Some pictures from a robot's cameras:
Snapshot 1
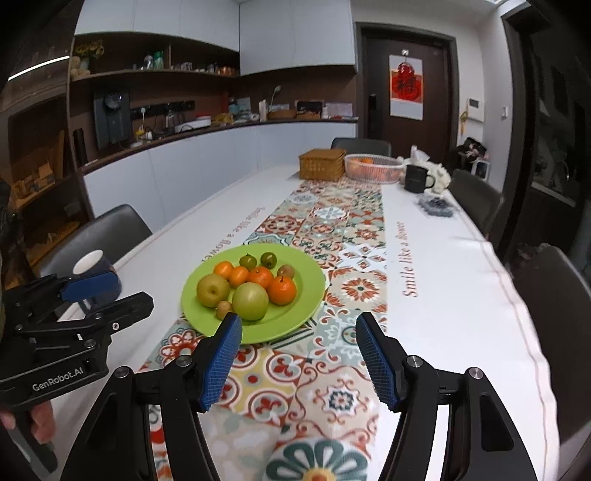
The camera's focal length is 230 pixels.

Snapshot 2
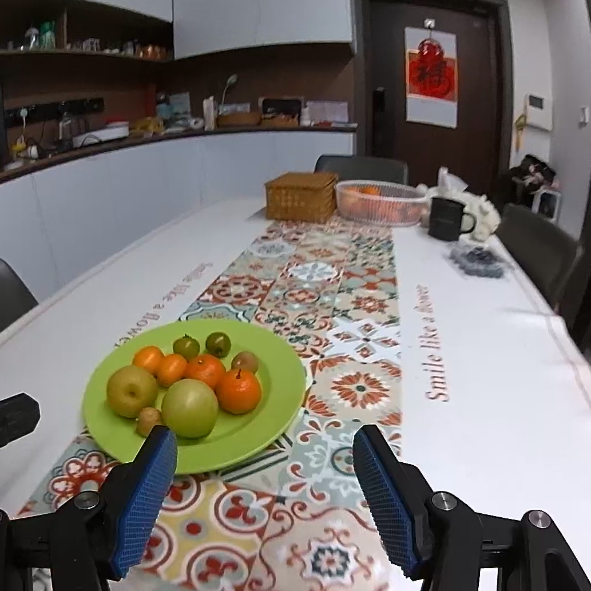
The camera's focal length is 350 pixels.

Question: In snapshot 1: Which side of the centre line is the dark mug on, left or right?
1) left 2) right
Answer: 2)

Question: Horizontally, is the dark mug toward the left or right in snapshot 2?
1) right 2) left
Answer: 1)

